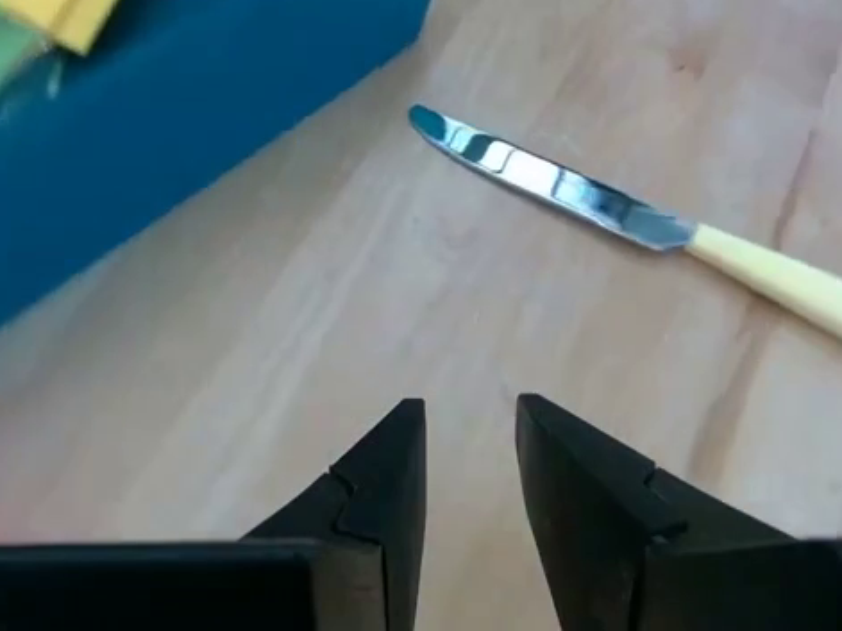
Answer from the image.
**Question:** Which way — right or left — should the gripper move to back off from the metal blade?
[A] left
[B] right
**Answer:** A

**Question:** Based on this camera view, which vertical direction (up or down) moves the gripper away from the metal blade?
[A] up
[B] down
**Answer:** B

